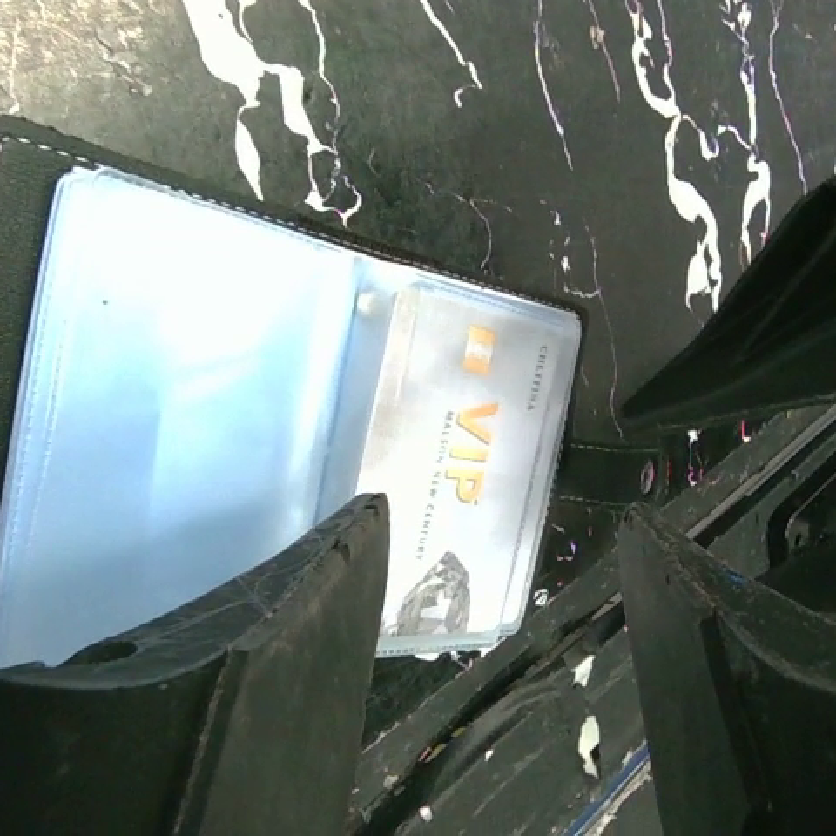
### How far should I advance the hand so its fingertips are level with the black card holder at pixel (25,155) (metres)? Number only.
0.038

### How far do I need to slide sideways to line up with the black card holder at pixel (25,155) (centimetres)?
8.3 to the left

